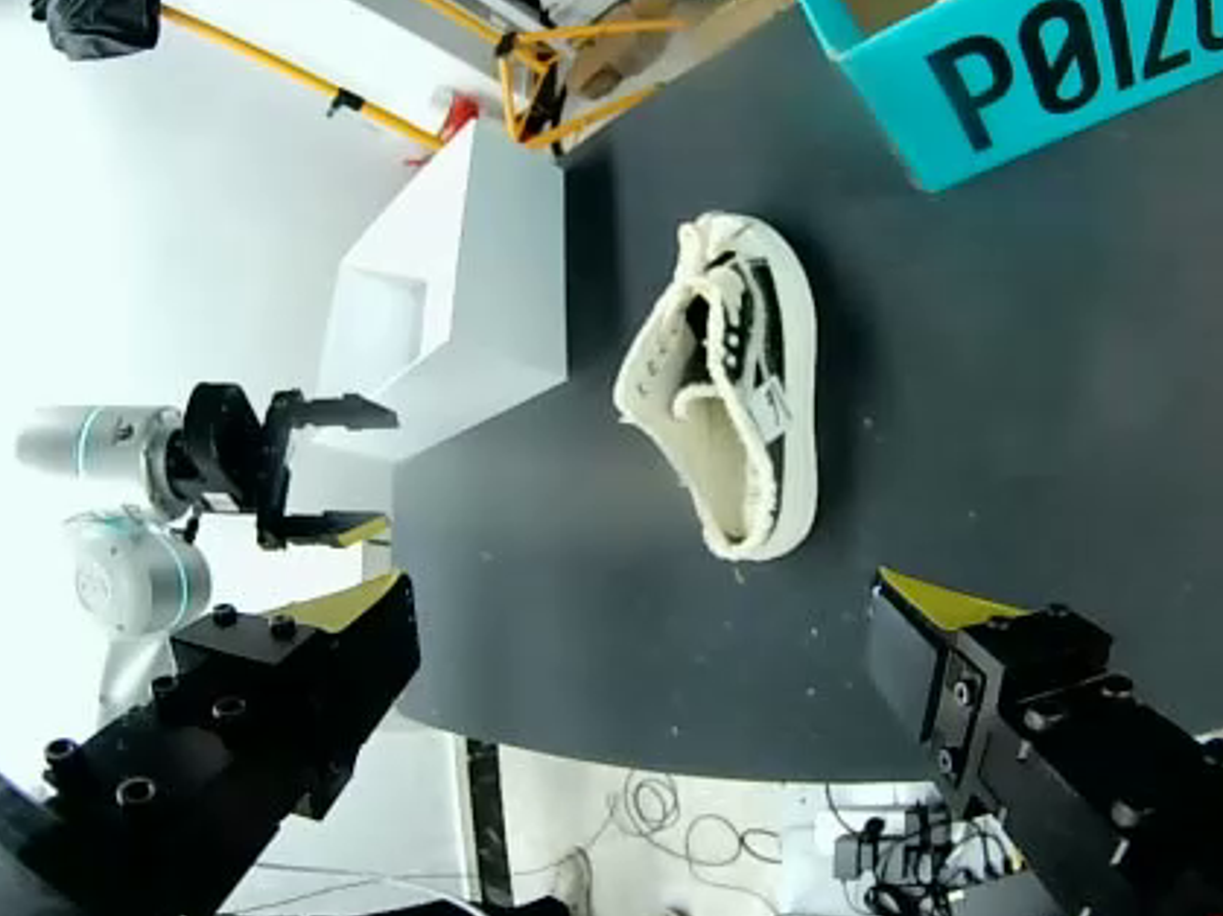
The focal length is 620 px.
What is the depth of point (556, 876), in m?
1.344
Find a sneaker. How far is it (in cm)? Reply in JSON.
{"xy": [731, 377], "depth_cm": 37.9}
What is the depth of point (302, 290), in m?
1.688
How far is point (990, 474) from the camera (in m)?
0.327
